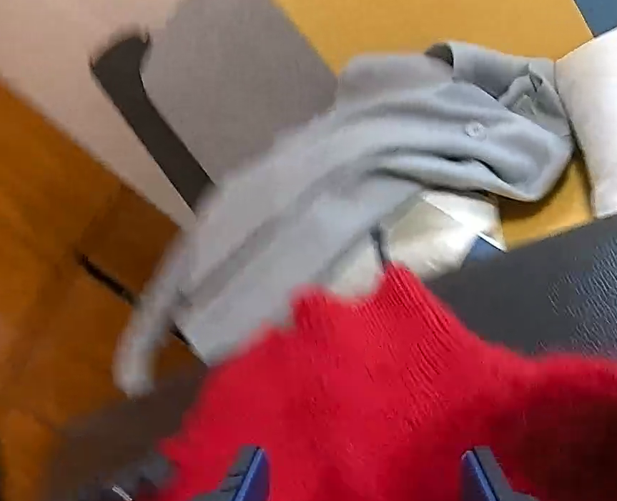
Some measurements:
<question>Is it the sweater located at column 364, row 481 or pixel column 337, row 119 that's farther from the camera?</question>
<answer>Pixel column 337, row 119</answer>
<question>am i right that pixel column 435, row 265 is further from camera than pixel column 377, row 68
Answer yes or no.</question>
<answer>No</answer>
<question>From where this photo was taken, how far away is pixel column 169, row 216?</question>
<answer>Around 145.4 cm</answer>
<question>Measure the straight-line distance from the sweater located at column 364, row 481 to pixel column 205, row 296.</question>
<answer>Around 54.0 cm</answer>
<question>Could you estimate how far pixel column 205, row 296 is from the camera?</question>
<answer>Around 64.9 cm</answer>
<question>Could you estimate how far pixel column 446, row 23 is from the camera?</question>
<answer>Around 55.2 cm</answer>
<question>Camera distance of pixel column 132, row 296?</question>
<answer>Around 122.4 cm</answer>
